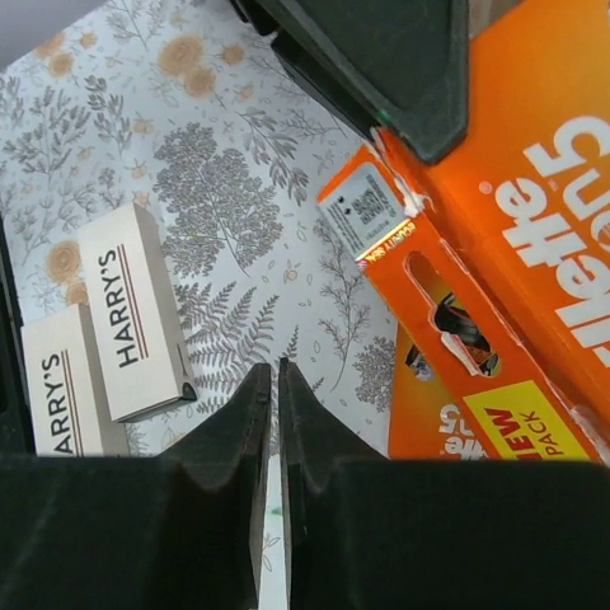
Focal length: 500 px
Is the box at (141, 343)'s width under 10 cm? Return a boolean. true
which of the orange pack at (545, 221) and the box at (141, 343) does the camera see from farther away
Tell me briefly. The box, by depth.
